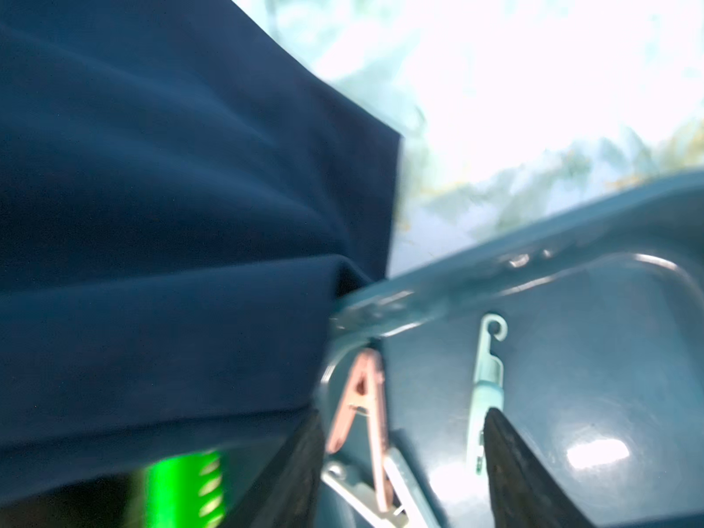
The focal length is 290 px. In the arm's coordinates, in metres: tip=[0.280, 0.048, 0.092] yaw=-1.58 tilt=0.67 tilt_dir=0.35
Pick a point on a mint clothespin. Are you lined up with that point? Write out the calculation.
Mint clothespin: at (486, 388)
Going straight down, the gripper lands at: (432, 376)
Gap right in the image ≈ 0.028 m
Gap up in the image ≈ -0.001 m
Image right, in the arm's axes = (cos(yaw), sin(yaw)) = (cos(-1.58), sin(-1.58)) = (-0.009, -1.000)
Image up, in the arm's axes = (-sin(yaw), cos(yaw)) = (1.000, -0.009)
Move = gap right × image right + gap up × image up = 0.028 × (-0.009, -1.000) + (-0.001) × (1.000, -0.009) = (-0.001, -0.028) m
Goal = tip + move = (0.280, 0.048) + (-0.001, -0.028) = (0.279, 0.020) m
Length of the move = √((-0.001)² + (-0.028)²) = 0.028 m
Lined up (within 0.02 m)? 0.028 ≥ 0.02, so no
